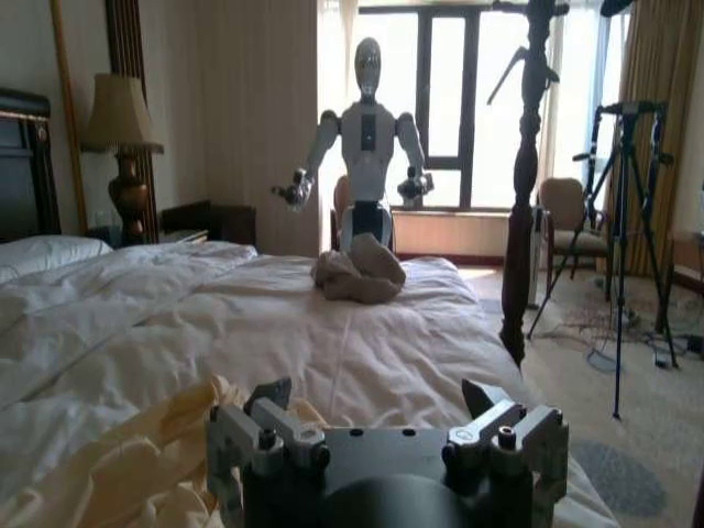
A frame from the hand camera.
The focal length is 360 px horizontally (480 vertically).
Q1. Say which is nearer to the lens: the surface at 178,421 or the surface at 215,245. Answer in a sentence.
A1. That's the surface at 178,421.

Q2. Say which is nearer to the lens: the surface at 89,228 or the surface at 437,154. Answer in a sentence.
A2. That's the surface at 89,228.

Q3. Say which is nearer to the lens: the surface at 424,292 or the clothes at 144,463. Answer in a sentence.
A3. That's the clothes at 144,463.

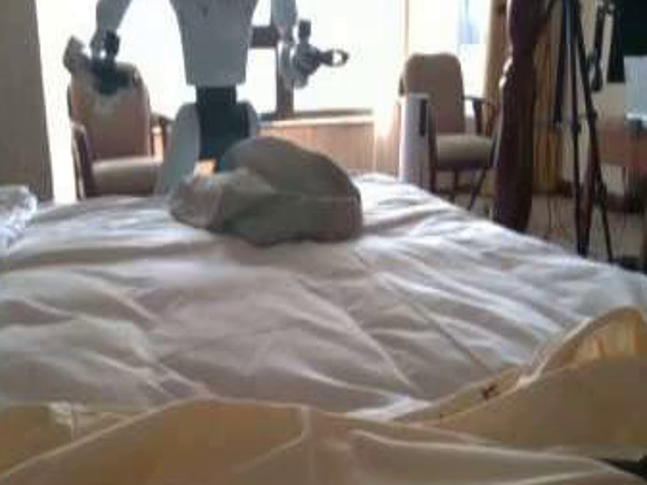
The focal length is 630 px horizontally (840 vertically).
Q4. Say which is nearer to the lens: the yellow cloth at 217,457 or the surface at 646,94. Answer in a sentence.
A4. That's the yellow cloth at 217,457.

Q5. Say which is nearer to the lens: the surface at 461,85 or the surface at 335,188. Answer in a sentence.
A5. That's the surface at 335,188.

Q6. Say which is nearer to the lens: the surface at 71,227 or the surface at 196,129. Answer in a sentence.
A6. That's the surface at 71,227.

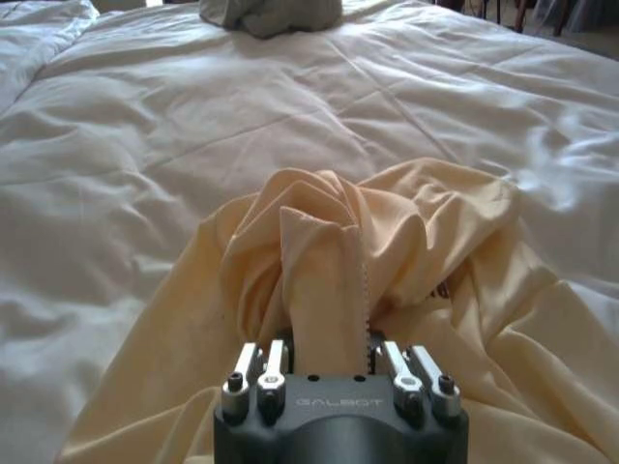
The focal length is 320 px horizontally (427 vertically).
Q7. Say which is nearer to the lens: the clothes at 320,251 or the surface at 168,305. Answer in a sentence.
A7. That's the clothes at 320,251.

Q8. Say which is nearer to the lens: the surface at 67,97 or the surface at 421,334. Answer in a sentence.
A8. That's the surface at 421,334.

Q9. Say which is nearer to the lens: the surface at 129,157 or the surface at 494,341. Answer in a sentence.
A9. That's the surface at 494,341.

